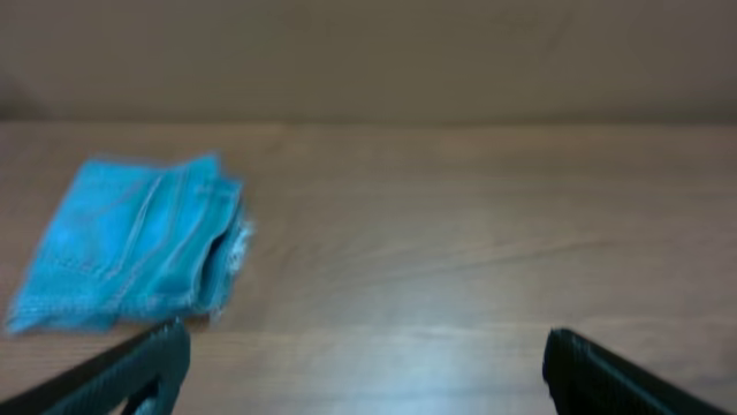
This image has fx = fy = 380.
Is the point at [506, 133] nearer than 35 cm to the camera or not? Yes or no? No
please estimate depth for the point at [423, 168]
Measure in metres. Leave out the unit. 0.617
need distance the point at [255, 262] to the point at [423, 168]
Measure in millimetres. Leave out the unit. 301
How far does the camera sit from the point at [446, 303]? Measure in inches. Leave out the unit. 18.9
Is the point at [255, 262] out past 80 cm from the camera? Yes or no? No
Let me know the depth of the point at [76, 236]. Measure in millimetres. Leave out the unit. 451
